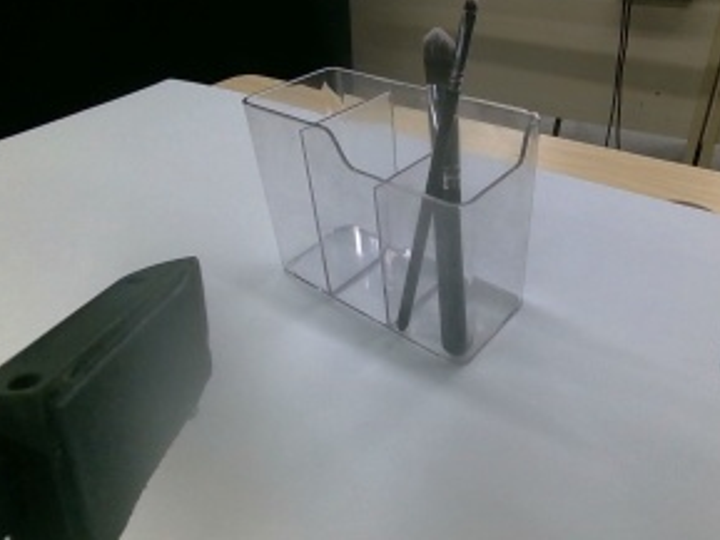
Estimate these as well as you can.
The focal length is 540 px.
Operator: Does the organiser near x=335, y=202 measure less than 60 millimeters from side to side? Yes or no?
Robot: no
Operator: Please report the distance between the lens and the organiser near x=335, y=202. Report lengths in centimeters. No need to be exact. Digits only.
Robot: 24
